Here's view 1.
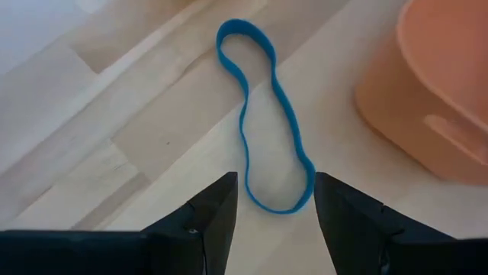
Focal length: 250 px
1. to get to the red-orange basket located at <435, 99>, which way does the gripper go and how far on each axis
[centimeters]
Looks like 8.3 cm to the right, 3.3 cm up and 2.4 cm forward.
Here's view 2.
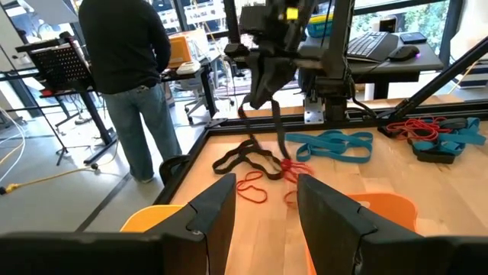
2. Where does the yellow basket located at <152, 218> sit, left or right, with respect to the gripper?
For the yellow basket located at <152, 218>, it's left.
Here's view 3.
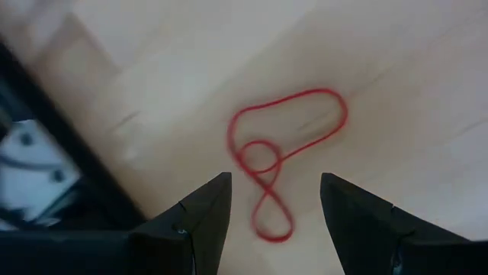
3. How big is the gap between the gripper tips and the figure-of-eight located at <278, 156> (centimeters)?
Distance is 4.3 cm.
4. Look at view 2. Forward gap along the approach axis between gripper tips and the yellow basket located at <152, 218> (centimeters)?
I'd say 21.9 cm.
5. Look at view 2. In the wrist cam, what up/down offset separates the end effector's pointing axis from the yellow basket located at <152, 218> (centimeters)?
It's 18.7 cm down.
